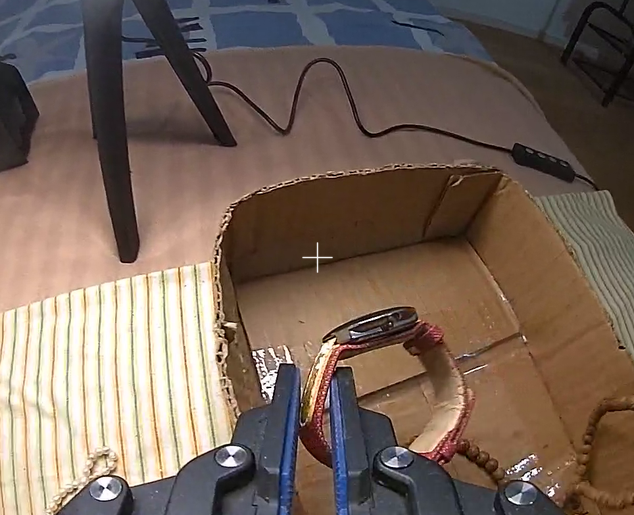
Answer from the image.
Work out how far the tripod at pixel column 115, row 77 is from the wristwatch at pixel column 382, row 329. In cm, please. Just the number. 17.7
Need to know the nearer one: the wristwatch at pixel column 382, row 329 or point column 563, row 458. wristwatch at pixel column 382, row 329
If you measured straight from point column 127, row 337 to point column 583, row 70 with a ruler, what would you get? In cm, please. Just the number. 192.6
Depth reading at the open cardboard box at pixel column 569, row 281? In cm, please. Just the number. 18.7
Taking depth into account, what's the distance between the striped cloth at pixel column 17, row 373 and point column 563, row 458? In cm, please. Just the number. 30.7
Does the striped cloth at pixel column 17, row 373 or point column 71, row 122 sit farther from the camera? point column 71, row 122
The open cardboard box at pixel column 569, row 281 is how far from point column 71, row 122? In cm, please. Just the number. 38.7
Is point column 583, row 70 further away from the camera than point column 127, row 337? yep
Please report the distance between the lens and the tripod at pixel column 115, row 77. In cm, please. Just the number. 17.5
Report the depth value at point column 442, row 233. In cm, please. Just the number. 24.8
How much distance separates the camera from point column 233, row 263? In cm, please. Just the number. 19.9
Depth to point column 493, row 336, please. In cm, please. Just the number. 21.7
